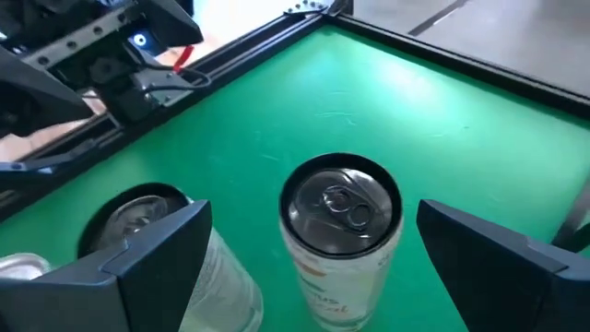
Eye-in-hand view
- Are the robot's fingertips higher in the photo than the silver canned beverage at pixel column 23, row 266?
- Yes.
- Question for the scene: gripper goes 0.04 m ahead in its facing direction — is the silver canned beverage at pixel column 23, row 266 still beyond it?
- No.
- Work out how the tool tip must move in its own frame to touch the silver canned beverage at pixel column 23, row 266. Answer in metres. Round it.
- 0.15 m to the left / 0.05 m down / 0.03 m forward.
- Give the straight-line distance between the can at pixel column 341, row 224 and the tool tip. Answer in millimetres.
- 17 mm.
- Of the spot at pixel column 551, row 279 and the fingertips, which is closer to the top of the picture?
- The fingertips.
